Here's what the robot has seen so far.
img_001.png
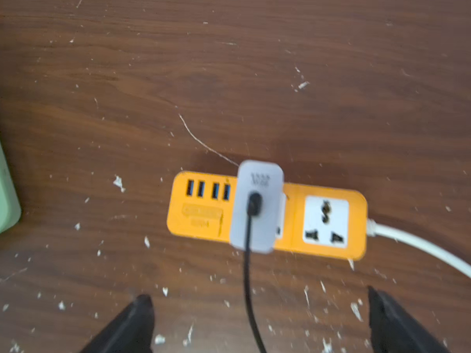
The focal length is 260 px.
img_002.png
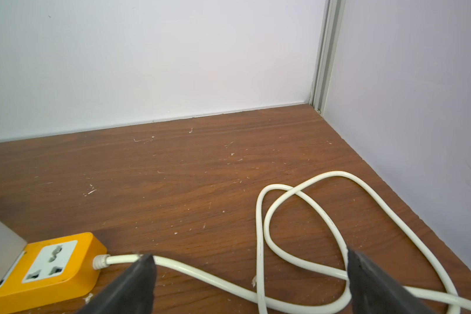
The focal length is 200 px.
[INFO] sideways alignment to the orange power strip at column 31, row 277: 22 cm to the left
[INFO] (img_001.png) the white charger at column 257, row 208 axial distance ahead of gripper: 7 cm
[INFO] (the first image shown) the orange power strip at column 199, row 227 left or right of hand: left
